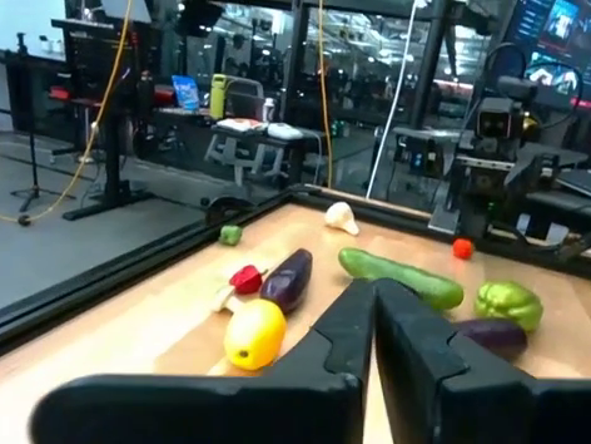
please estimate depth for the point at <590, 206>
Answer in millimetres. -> 898 millimetres.
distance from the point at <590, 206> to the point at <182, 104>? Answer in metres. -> 2.300 metres.
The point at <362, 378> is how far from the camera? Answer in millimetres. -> 60 millimetres.
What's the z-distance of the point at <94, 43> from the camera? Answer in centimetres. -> 234.1 centimetres.
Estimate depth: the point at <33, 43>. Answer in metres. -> 4.085 metres.
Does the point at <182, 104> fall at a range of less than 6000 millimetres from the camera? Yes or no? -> Yes.
